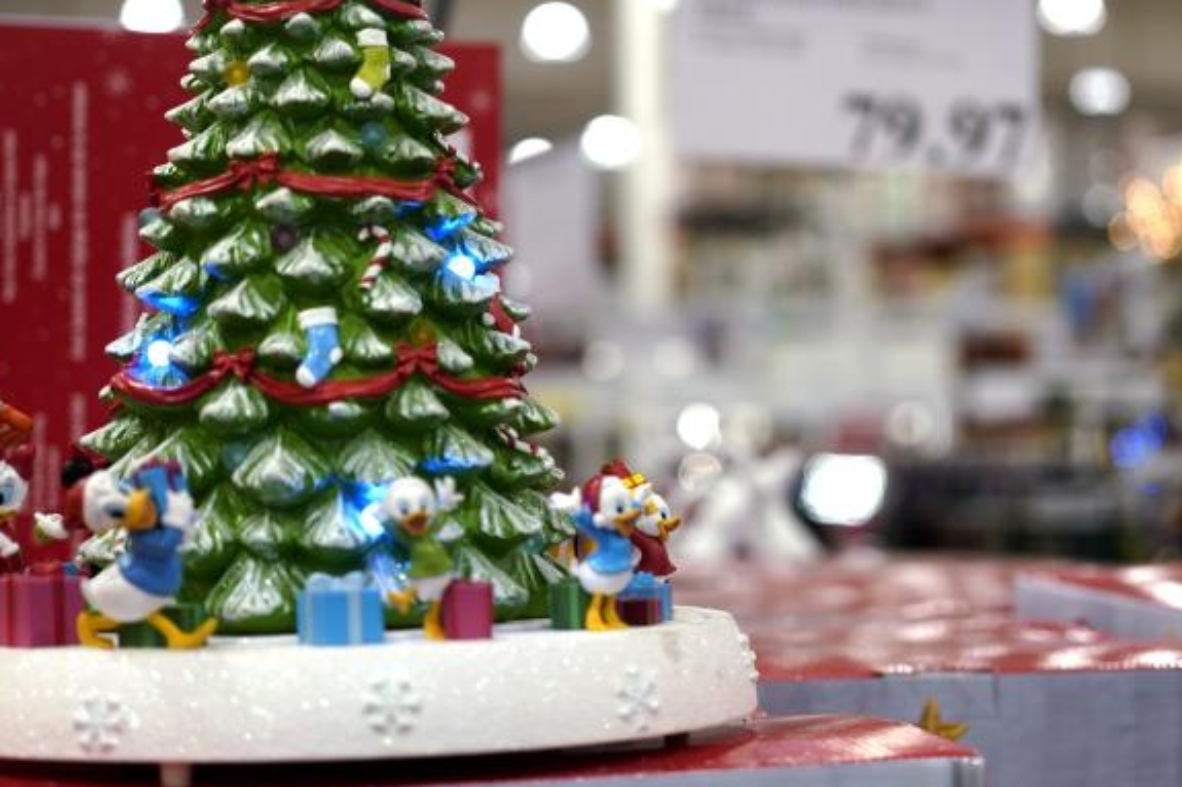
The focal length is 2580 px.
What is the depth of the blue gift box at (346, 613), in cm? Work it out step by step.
Opposite edges: (296, 609), (384, 609)
True size ~ 5.7 cm
Size in pixels = 384 - 296 = 88 px
Distance from the camera = focal length * true size / size in pixels = 2580 * 5.7 / 88 = 167.1 cm
